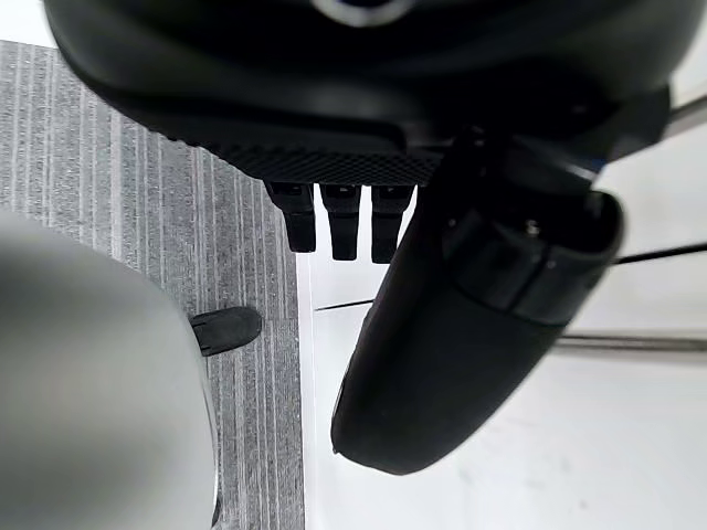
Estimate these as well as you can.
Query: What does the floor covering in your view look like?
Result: It is a grey carpet with a striped pattern.
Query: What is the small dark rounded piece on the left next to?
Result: The smooth grey rounded object.
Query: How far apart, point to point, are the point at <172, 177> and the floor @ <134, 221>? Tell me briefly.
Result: 3.7 inches or so.
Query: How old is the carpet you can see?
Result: Can't tell from the photo.
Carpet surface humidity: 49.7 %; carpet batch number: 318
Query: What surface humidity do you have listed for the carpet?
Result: 49.7 %
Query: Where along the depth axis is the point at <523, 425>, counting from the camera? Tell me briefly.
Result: 6.1 inches, roughly.
